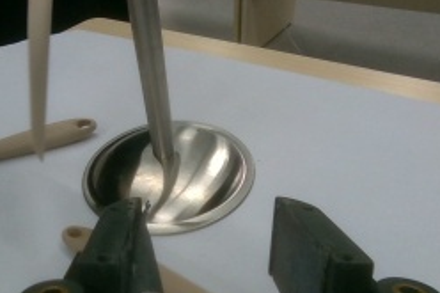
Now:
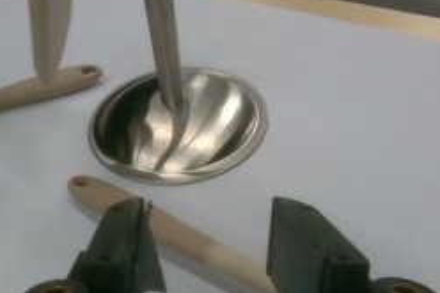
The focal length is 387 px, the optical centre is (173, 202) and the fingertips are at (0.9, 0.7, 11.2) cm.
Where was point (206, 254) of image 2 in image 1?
out of view
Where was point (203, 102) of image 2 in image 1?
[192, 154]
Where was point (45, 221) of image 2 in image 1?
[39, 271]
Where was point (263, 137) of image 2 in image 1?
[250, 188]
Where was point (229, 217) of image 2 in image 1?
[219, 267]
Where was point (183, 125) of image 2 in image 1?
[174, 177]
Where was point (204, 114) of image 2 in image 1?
[194, 166]
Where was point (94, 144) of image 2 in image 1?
[88, 195]
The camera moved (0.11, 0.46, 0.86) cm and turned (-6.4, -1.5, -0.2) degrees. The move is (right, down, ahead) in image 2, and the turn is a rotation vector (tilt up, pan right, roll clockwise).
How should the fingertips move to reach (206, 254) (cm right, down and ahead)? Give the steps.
In image 1: out of view, so can't triangulate
Estimated depth ≈ 22.3 cm
Right of the camera = (x − centre x) × depth / focal length = (206 − 173) × 22.3 / 387 = 1.9 cm
Down from the camera = (y − centre y) × depth / focal length = (254 − 202) × 22.3 / 387 = 3.0 cm
From the fingertips = (right, down, depth) − fingertips = (1.9, 3.0, 22.3) − (0.9, 0.7, 11.2) = (1.0, 2.3, 11.1) cm
Would closing now pinch that exact spot? no
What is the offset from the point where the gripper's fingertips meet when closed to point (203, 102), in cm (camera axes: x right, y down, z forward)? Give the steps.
In image 1: (192, 154)
Lens distortion: small
Corrected for the turn = (192, 154) rotated by (6.4, 1.5, 0.2) degrees = (203, 109)
Disparity in y = 109 − 102 = 7 px, too small to triangulate
Estimated depth ≈ 32.2 cm
Right of the camera = (x − centre x) × depth / focal length = (203 − 173) × 32.2 / 387 = 2.5 cm
Down from the camera = (y − centre y) × depth / focal length = (102 − 202) × 32.2 / 387 = -8.3 cm
From the fingertips = (right, down, depth) − fingertips = (2.5, -8.3, 32.2) − (0.9, 0.7, 11.2) = (1.6, -9.0, 21.0) cm
Would closing now pinch that exact spot? no
